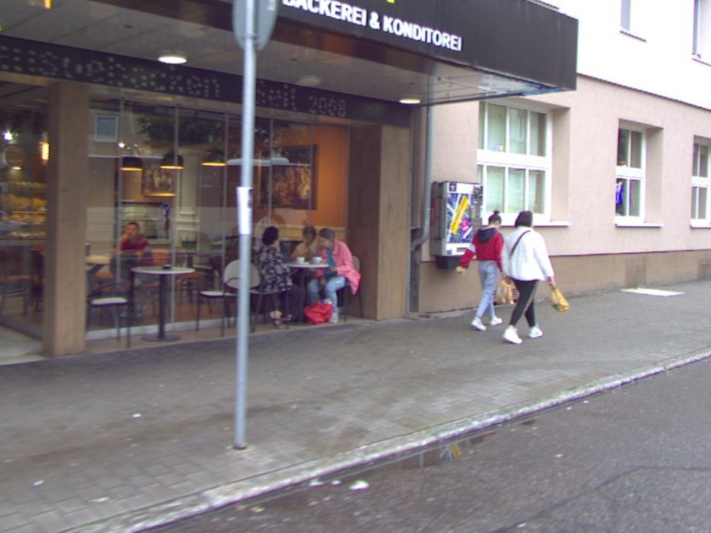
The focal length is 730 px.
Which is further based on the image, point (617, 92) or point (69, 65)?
point (617, 92)

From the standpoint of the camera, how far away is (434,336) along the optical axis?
9.11 metres

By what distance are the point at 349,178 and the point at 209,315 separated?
8.89 feet

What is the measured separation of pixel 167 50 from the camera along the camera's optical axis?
6.92 m

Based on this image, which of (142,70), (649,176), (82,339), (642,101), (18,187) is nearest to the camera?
(142,70)

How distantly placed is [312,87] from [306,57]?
158 centimetres

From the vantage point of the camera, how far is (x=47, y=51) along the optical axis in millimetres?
6442

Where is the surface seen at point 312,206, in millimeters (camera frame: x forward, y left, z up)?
(10074, 600, 800)

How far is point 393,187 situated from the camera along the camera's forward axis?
33.5 ft

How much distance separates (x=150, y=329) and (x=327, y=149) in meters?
4.43

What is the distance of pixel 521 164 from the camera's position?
13186 millimetres

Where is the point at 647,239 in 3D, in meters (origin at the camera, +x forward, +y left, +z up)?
(15.79, -5.88, 0.56)

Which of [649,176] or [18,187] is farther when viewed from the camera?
[649,176]

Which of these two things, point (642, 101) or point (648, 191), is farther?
point (648, 191)

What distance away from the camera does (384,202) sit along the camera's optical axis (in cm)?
1012

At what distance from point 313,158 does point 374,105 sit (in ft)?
6.69

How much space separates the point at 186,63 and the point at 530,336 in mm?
5269

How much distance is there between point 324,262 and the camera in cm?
949

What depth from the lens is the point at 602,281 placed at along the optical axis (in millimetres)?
14609

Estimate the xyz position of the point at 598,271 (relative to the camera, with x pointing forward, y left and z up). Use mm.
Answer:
(14475, -4508, -67)

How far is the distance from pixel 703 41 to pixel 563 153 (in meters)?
6.88

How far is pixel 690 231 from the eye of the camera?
1739 centimetres

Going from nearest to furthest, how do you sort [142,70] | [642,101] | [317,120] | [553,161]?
[142,70] < [317,120] < [553,161] < [642,101]
